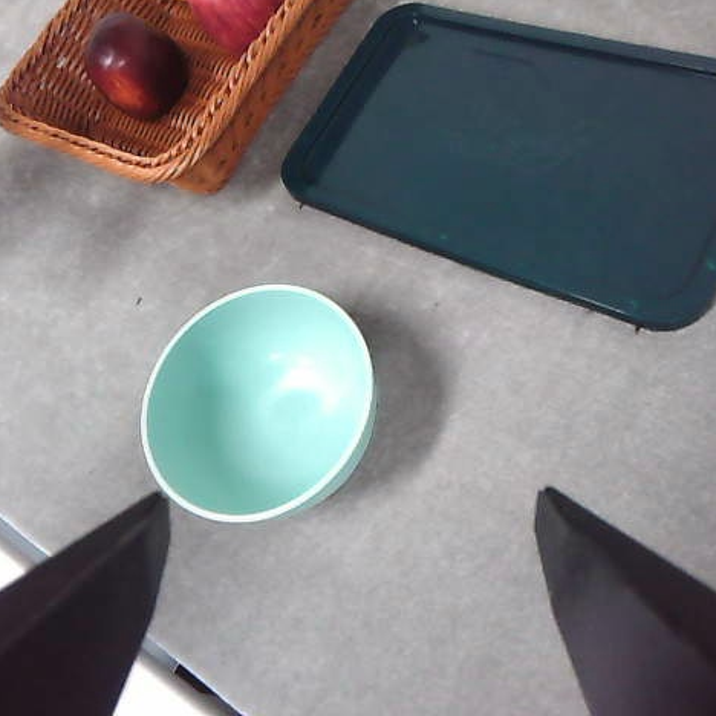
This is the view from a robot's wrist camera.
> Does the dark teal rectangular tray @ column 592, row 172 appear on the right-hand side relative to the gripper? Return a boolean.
True
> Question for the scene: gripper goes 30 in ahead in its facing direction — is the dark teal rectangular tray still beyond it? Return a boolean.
False
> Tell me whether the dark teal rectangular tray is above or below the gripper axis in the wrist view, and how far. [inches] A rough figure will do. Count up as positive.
+1
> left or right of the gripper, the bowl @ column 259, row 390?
left
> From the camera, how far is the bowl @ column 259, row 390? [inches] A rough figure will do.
15
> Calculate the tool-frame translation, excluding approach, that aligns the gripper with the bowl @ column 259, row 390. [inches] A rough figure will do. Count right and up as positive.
-2, -3
